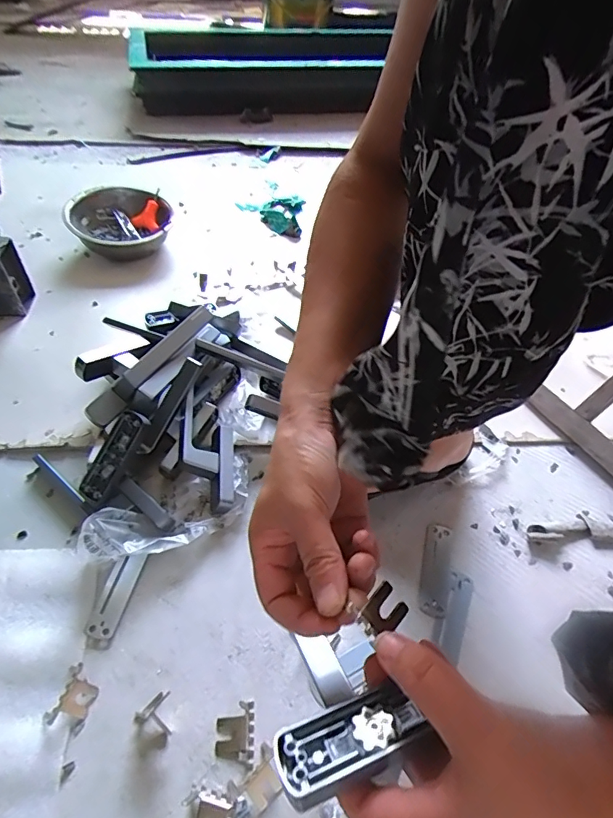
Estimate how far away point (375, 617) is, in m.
0.248
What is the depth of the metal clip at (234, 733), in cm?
38.2
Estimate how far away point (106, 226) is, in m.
0.801
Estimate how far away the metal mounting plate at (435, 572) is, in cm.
48.3
